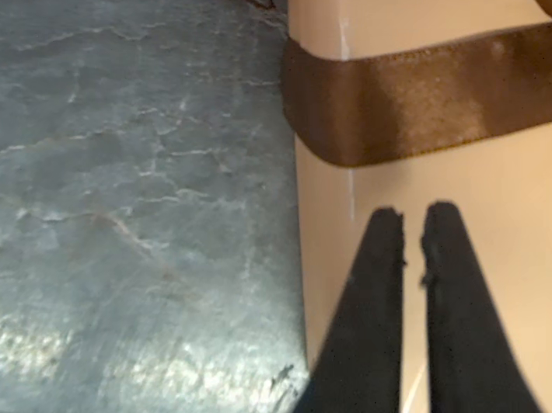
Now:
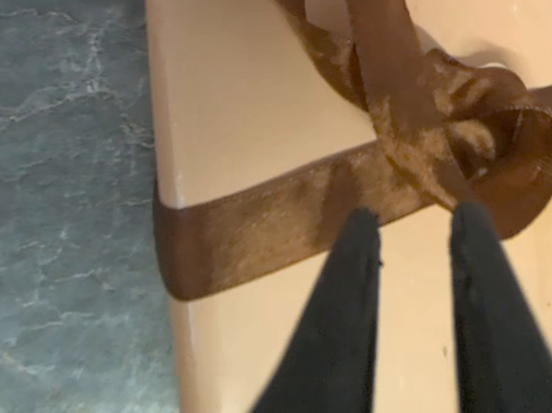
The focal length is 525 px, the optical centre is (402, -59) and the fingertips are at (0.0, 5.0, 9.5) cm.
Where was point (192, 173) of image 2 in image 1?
[357, 22]
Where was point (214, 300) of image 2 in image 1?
[376, 172]
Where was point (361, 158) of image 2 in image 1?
[541, 34]
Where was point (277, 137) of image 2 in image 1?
[448, 0]
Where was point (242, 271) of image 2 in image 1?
[413, 141]
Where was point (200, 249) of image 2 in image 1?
[364, 109]
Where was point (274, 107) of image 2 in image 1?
out of view
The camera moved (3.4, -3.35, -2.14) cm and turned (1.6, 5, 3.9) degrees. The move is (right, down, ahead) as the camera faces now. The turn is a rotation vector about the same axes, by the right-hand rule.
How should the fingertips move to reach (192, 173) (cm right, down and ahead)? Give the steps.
Match in image 1: (357, 22)
Lens distortion: small
Corrected for the turn = (357, 22) rotated by (-1.6, -5, -3.9) degrees = (316, 43)
Shift in y = 43 - 173 = -130 px
Pixels from centre = 43 - (-59) = 102 px
Depth = (focal length * move down - pixels from centre * move ahead) / shift = (525 * (-3.35) - 102 * (-2.14)) / (-130) = (-1758.75 - (-218.28)) / (-130) = -1540.47 / (-130) = 11.8 cm
Right of the camera: about -4.7 cm
Down from the camera: about 4.9 cm
Offset = (right, down, depth) - fingertips = (-4.7, 4.9, 11.8) - (0.0, 5.0, 9.5) = (-4.7, -0.1, 2.3) cm
Between the fingers? no
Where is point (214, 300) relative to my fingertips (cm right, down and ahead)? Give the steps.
Match in image 1: (376, 172)
Lens distortion: small
Corrected for the turn = (376, 172) rotated by (-1.6, -5, -3.9) degrees = (346, 194)
Shift in x = 346 - 214 = 132 px
Pixels from centre = 346 - 402 = -56 px
Depth = (focal length * move right - pixels from centre * move ahead) / shift = (525 * 3.4 - (-56) * (-2.14)) / 132 = (1785 - 119.84) / 132 = 1665.16 / 132 = 12.6 cm
Right of the camera: about -4.5 cm
Down from the camera: about 8.1 cm
Offset = (right, down, depth) - fingertips = (-4.5, 8.1, 12.6) - (0.0, 5.0, 9.5) = (-4.5, 3.1, 3.1) cm
Between the fingers? no
